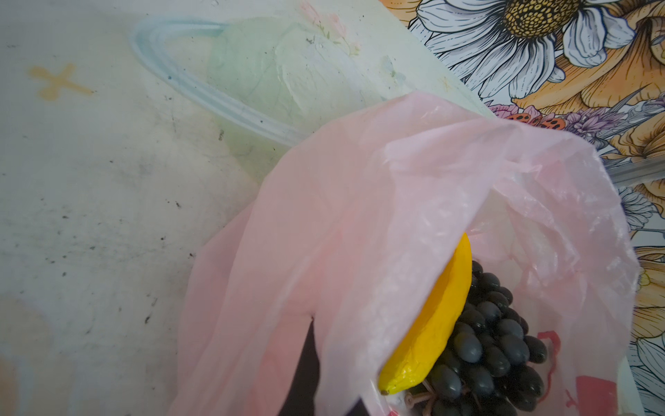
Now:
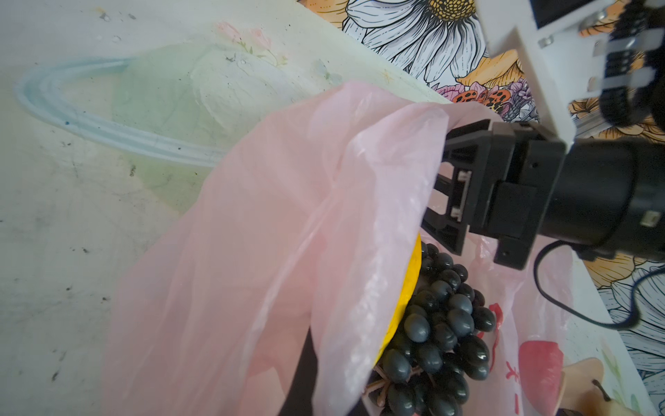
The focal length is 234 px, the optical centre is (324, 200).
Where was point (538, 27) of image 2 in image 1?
moved
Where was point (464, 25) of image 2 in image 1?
[536, 44]
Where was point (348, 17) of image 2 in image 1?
[417, 17]
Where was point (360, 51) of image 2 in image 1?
[423, 53]
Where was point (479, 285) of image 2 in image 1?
[526, 312]
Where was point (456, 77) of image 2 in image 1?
[513, 97]
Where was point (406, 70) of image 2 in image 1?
[463, 81]
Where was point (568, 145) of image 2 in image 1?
moved
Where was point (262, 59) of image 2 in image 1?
[337, 45]
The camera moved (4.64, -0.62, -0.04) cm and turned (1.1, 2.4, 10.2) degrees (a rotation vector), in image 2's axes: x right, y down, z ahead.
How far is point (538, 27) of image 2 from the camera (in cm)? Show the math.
Same point in image 1: it moved, so can't triangulate
Depth: about 11.4 cm
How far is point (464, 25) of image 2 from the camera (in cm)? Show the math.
Same point in image 1: (536, 44)
Lens distortion: small, but non-square pixels can throw off triangulation
Depth: about 42.5 cm
